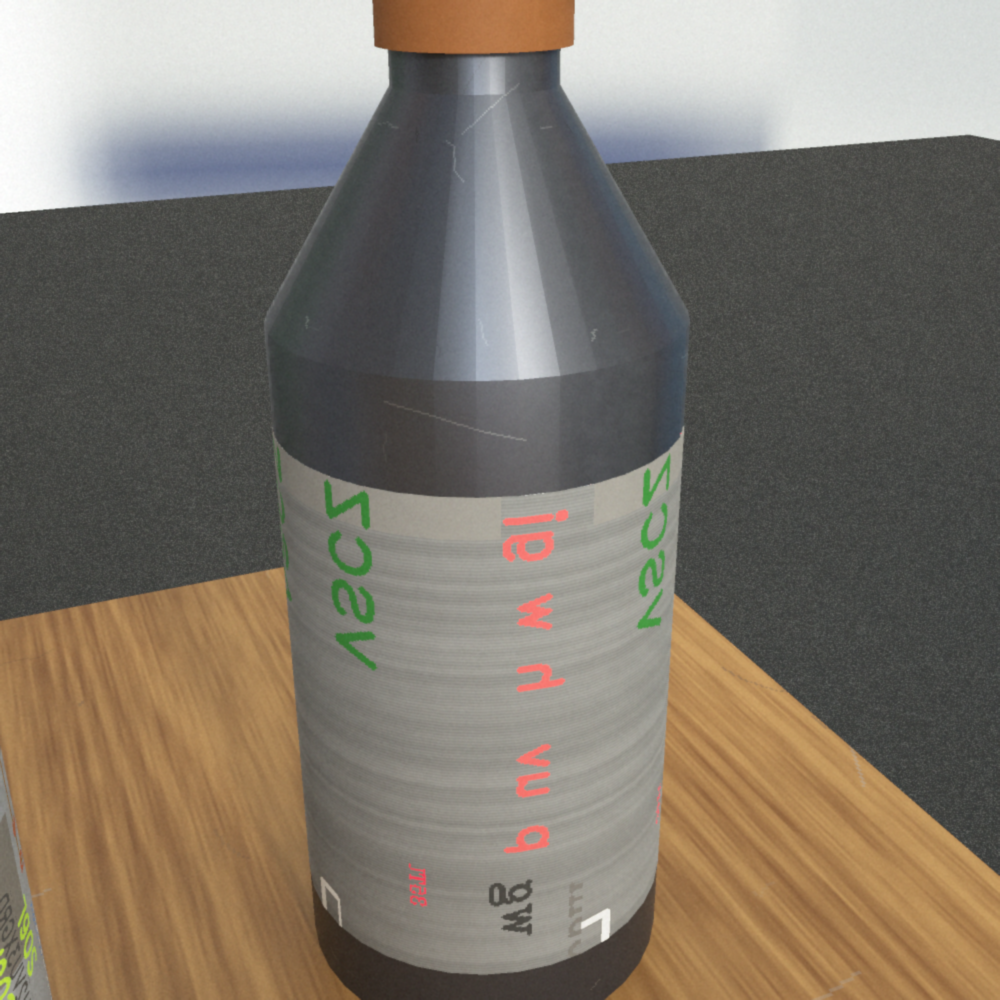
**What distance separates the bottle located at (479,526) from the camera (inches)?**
About 7.2 inches

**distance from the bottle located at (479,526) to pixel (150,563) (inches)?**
About 69.4 inches

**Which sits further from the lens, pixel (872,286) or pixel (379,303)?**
Pixel (872,286)

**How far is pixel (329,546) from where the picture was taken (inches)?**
About 7.6 inches

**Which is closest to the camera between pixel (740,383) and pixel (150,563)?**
Pixel (150,563)

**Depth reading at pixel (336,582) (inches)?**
About 7.7 inches

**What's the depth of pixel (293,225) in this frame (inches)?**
About 156.5 inches

